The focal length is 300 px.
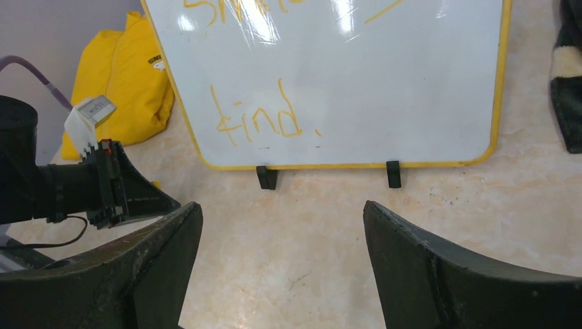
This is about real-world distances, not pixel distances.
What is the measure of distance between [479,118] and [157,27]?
1.154 feet

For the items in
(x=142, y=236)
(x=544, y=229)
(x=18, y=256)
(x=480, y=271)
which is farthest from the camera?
(x=18, y=256)

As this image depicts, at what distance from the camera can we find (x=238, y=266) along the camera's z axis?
14.49 inches

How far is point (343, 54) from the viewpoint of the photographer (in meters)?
0.283

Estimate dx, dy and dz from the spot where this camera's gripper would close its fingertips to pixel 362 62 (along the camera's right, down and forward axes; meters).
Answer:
(0.072, -0.119, 0.131)

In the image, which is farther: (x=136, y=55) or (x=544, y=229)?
(x=136, y=55)

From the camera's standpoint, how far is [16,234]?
571mm

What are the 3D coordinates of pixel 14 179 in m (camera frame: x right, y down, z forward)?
(-0.255, 0.012, 0.271)

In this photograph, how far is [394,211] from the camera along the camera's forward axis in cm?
32.7

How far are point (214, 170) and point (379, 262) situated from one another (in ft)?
1.187

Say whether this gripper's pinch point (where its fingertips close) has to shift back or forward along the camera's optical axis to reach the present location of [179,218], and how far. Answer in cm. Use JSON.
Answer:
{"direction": "back", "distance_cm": 3.5}

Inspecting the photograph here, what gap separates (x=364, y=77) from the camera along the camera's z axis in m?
0.286

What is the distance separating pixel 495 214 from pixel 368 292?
0.486 feet

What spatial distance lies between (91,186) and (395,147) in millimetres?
333

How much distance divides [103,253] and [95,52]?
0.708 m

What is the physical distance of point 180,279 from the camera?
11.5cm

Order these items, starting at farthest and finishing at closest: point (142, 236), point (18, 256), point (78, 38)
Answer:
1. point (78, 38)
2. point (18, 256)
3. point (142, 236)

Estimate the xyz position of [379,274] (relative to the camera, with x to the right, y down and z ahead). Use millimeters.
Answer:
(37, 46, 125)

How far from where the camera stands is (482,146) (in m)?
0.279

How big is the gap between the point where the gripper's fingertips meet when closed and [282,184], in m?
0.245

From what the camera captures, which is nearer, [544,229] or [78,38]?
[544,229]

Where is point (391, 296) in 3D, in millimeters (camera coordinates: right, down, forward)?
(37, 48, 110)

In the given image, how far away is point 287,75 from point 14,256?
626 mm

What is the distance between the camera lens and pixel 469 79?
0.840 ft

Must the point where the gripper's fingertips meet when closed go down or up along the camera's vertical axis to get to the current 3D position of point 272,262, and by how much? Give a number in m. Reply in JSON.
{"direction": "down", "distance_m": 0.095}

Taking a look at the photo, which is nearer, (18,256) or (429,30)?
(429,30)

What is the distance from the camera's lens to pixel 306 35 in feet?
0.939
